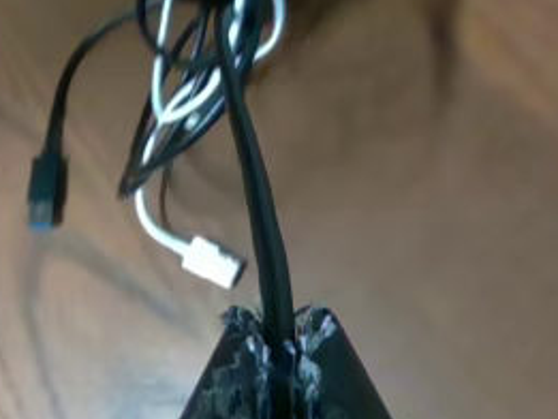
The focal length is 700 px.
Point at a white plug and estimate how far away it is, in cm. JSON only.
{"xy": [206, 259], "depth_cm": 33.0}
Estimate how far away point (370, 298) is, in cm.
30.2
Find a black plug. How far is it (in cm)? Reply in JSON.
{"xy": [50, 163], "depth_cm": 37.1}
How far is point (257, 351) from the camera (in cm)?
7.9
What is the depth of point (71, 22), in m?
0.420
